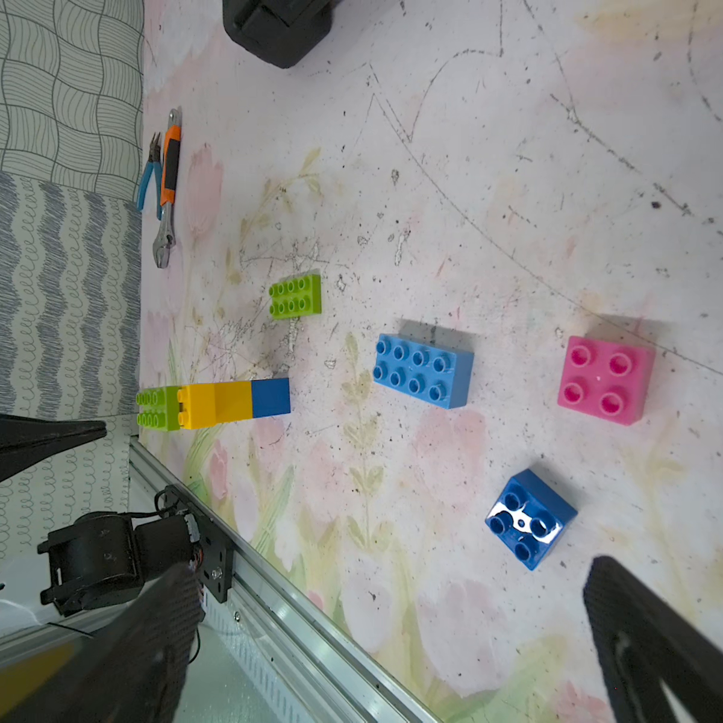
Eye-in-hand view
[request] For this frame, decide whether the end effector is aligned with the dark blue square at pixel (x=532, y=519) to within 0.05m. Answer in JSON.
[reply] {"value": false}
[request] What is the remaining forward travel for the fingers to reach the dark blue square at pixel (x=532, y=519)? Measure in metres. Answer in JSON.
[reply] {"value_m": 0.083}
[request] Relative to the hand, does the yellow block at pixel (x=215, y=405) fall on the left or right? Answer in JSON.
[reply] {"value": "left"}
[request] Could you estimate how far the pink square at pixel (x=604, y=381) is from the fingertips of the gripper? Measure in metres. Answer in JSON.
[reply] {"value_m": 0.133}
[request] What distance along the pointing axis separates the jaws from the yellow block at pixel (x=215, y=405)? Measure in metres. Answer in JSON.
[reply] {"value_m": 0.204}
